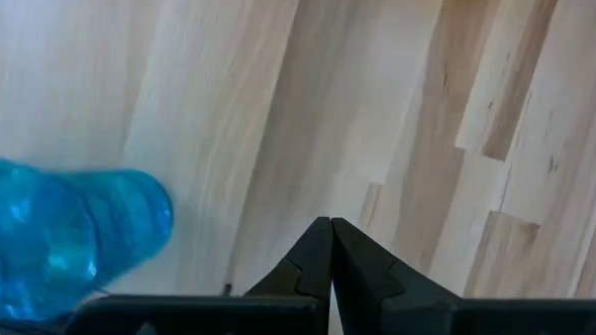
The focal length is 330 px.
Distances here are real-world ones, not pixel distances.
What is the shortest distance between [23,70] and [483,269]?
36.3cm

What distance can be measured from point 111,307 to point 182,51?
8.27 inches

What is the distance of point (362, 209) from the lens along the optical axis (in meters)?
0.259

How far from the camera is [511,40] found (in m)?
0.258

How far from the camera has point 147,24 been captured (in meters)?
0.215

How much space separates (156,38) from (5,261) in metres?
0.149

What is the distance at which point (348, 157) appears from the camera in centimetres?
25.9

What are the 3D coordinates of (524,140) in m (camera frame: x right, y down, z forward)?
(0.183, -0.022, 0.258)

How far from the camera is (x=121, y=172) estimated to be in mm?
210

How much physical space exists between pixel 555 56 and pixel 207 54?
0.269 metres

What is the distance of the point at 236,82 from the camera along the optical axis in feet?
0.710

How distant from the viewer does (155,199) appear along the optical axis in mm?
208

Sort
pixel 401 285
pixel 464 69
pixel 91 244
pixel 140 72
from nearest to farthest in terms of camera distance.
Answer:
pixel 401 285 < pixel 91 244 < pixel 140 72 < pixel 464 69

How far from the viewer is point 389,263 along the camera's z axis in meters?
0.071

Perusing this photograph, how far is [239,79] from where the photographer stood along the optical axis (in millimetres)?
216

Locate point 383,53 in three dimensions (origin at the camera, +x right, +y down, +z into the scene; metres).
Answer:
(0.068, -0.090, 0.259)

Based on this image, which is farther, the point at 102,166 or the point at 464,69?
the point at 464,69

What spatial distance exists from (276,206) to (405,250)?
0.360 feet

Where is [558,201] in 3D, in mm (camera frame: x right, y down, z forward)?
(211, 27, 258)

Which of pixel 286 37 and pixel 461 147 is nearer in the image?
pixel 286 37

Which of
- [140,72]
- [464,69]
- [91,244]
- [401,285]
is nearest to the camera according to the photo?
[401,285]

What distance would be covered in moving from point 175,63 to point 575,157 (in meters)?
0.313

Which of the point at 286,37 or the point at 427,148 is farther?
the point at 427,148
